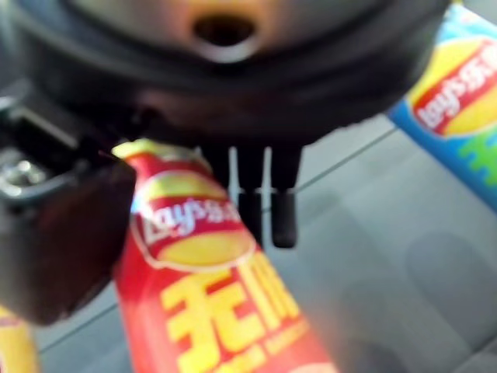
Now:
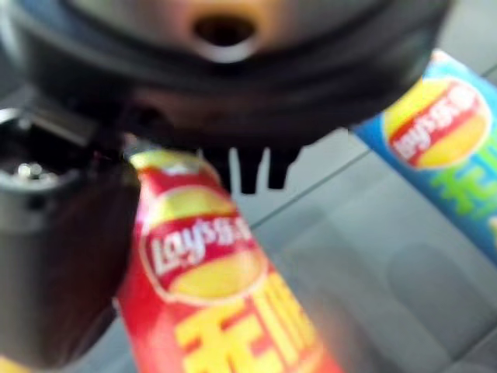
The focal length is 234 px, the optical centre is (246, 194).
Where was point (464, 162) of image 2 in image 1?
[494, 128]
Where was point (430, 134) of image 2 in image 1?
[459, 98]
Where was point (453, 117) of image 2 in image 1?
[485, 78]
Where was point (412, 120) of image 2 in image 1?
[439, 84]
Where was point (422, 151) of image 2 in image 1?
[449, 118]
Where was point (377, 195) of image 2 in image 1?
[396, 180]
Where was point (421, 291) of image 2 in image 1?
[441, 279]
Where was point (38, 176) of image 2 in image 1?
moved
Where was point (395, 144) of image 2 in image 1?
[420, 112]
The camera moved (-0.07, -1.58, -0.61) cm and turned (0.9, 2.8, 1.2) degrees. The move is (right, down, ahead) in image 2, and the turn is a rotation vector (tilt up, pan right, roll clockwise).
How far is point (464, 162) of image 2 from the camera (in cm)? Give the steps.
In image 1: (494, 128)
Lens distortion: small
Without the rotation = (494, 128) rotated by (-0.9, -2.8, -1.2) degrees = (469, 130)
Shift in y = 130 - 162 = -32 px
Pixels from centre = 130 - 194 = -64 px
Depth = (focal length · move down - pixels from centre · move ahead) / shift = (234 · (-1.58) - (-64) · (-0.61)) / (-32) = (-369.72 - 39.04) / (-32) = -408.76 / (-32) = 12.8 cm
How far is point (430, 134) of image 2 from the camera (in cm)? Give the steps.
In image 1: (459, 98)
Lens distortion: small
Without the rotation = (459, 98) rotated by (-0.9, -2.8, -1.2) degrees = (436, 102)
Shift in y = 102 - 134 = -32 px
Pixels from centre = 102 - 194 = -92 px
Depth = (focal length · move down - pixels from centre · move ahead) / shift = (234 · (-1.58) - (-92) · (-0.61)) / (-32) = (-369.72 - 56.12) / (-32) = -425.84 / (-32) = 13.3 cm
